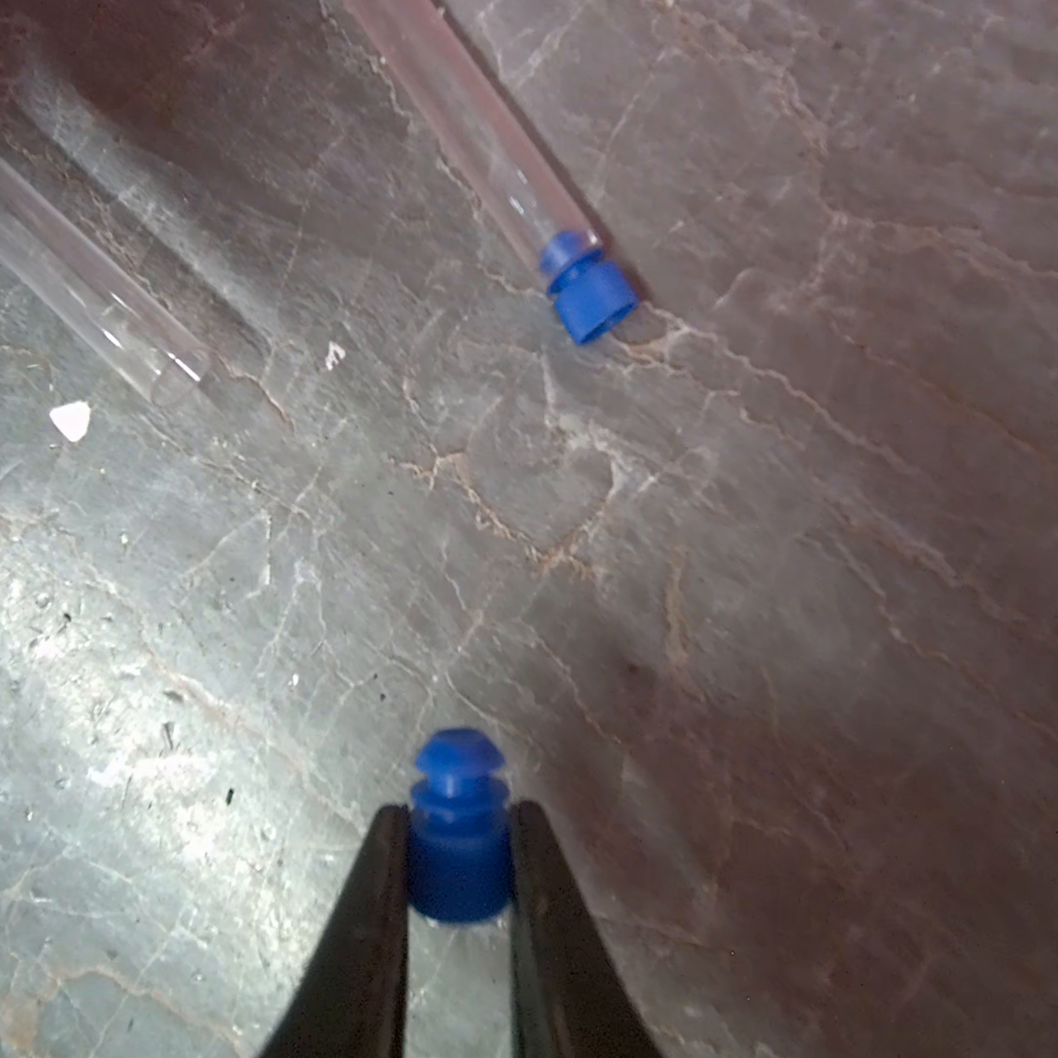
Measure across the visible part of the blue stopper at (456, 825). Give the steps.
Actual size: about 1.4 cm
Opposite edges: (409, 827), (508, 824)
Apparent size = sqrt((508 - 409)^2 + (827 - 824)^2) = 99 px
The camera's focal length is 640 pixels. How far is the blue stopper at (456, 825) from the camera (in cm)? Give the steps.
Distance from the camera = focal length * actual size / apparent size = 640 * 1.4 / 99 = 9.1 cm
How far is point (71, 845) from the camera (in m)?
0.136
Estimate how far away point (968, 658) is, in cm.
13.9
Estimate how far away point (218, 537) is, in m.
0.142
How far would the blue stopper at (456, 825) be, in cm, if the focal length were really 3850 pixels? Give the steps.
Distance from the camera = focal length * actual size / apparent size = 3850 * 1.4 / 99 = 54.4 cm
